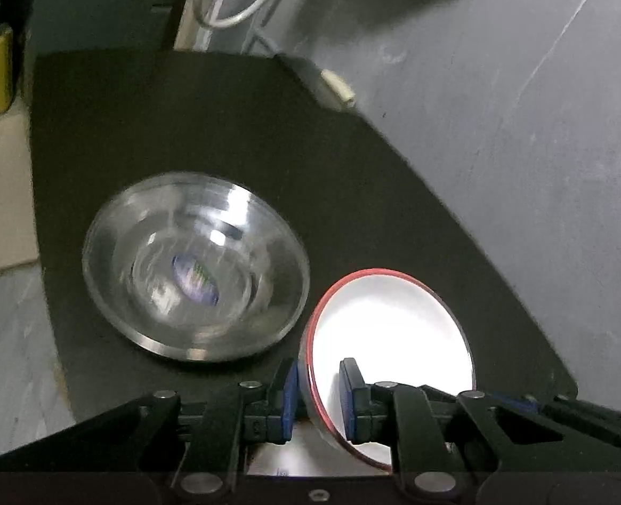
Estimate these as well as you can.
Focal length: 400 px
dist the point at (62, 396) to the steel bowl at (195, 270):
799 mm
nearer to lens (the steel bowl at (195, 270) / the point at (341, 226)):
The steel bowl at (195, 270)
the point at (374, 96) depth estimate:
584 mm
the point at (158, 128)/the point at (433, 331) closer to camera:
The point at (433, 331)
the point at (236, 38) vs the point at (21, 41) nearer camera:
The point at (236, 38)
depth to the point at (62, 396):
789 mm
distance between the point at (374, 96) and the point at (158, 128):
343 mm
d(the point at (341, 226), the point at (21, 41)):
1642 mm
